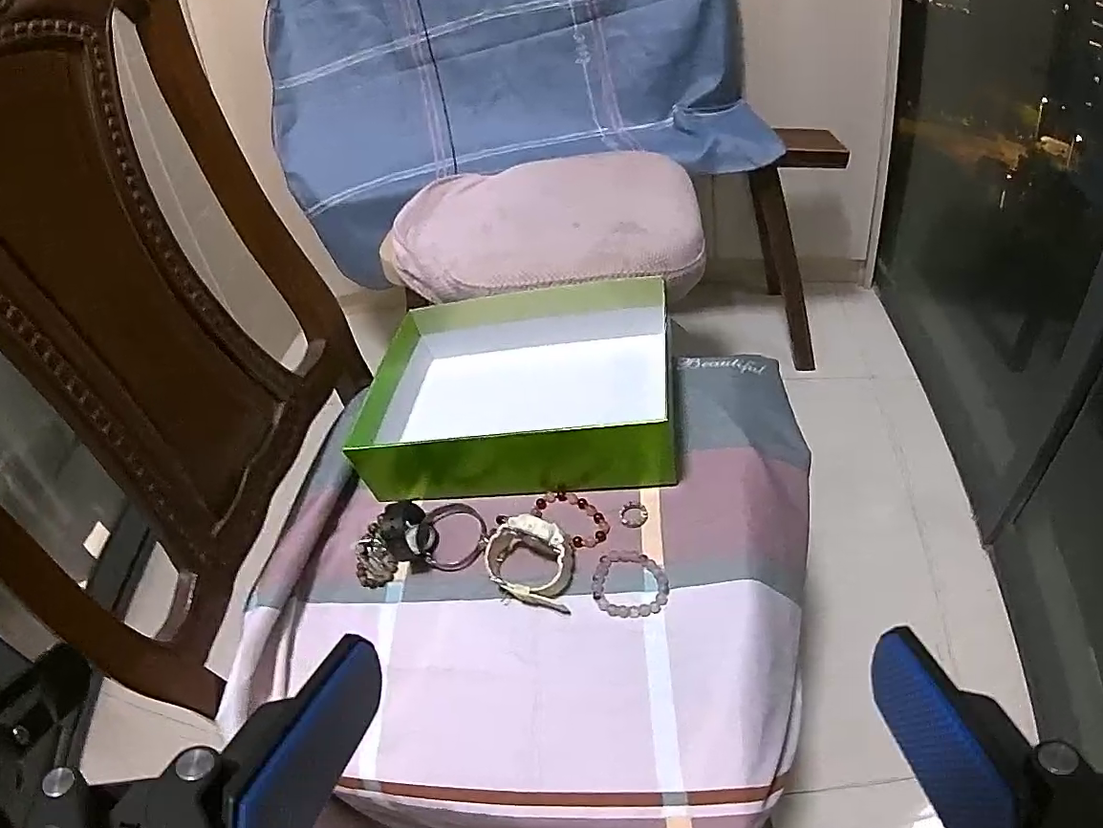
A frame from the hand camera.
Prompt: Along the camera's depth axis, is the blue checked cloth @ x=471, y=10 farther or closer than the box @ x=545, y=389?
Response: farther

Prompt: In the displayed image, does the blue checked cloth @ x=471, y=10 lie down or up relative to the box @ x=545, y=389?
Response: up

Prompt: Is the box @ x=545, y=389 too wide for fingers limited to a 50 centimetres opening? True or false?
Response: False

